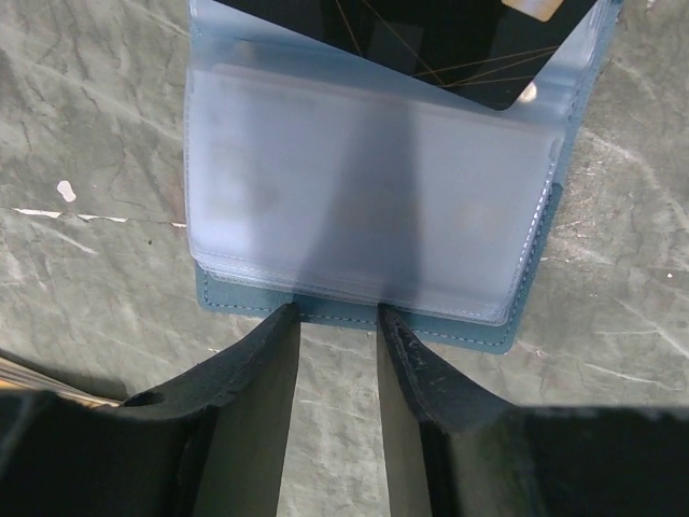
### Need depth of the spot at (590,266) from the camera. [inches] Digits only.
5.4

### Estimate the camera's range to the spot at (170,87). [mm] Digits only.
134

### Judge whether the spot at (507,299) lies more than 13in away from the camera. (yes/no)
no

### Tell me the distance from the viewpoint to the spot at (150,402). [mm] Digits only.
73

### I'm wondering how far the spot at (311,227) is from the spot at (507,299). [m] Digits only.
0.060

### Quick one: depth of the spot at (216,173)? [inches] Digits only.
4.9

